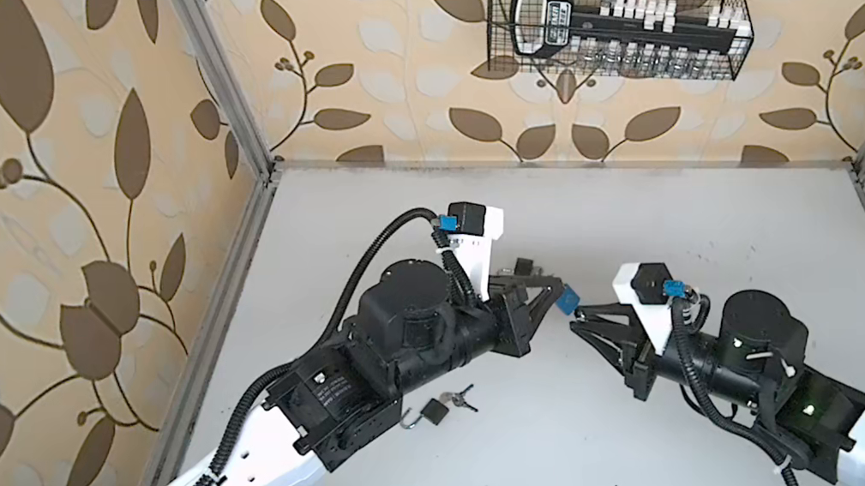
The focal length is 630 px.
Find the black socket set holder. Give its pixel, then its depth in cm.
(546, 18), 85.8 cm
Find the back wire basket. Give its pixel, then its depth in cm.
(562, 4), 84.0 cm
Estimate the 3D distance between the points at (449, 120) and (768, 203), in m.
0.633
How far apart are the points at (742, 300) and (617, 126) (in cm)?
68.5
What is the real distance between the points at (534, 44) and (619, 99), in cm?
28.8
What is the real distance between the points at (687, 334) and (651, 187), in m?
0.625
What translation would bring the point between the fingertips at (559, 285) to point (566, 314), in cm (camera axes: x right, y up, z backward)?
0.8, -3.1, -0.7
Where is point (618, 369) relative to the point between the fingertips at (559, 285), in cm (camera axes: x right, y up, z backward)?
6.2, -8.7, -0.1
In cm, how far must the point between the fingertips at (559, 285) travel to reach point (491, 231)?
10.8
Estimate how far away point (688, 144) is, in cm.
122.3
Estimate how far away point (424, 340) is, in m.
0.504
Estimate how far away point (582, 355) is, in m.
0.680
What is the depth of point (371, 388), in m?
0.506
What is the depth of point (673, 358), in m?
0.619
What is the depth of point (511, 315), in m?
0.562
